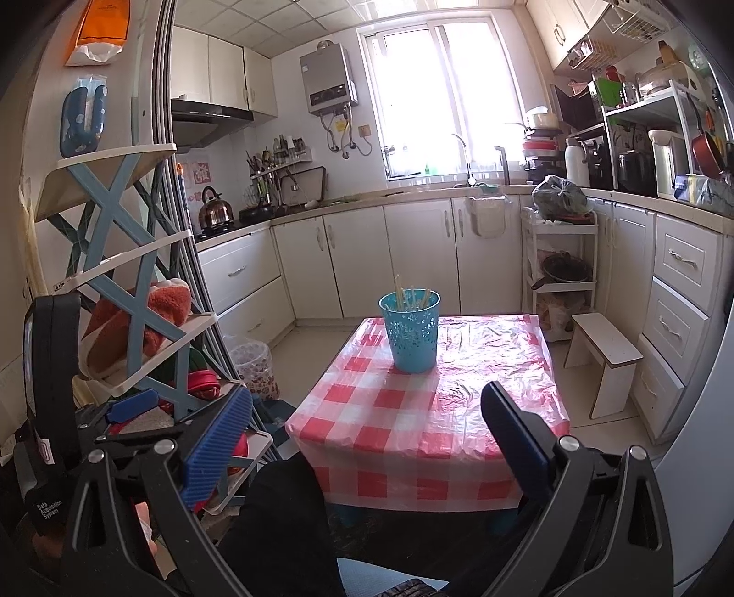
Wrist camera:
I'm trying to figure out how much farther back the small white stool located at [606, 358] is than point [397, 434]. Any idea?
23 cm
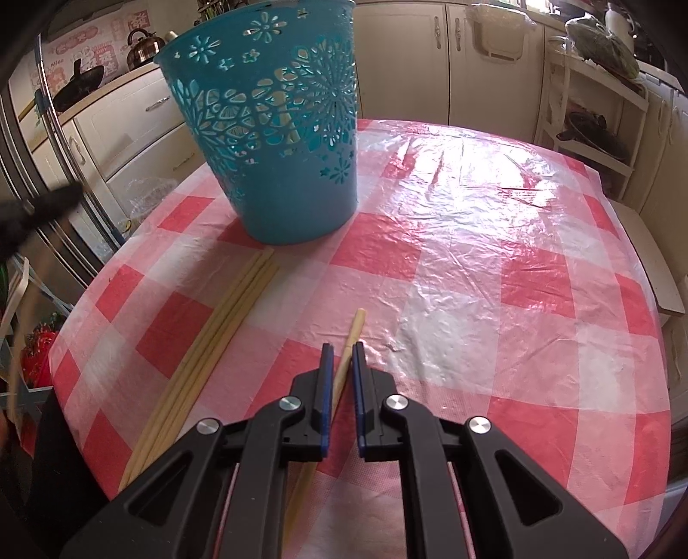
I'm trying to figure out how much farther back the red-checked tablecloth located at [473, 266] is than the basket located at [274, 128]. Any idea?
4 cm
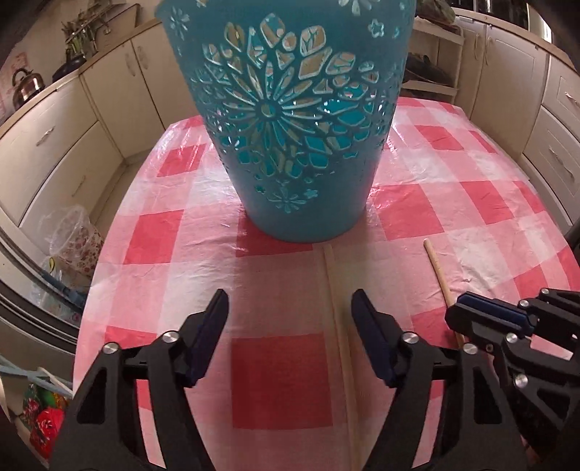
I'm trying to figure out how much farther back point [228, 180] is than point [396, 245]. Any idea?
6 cm
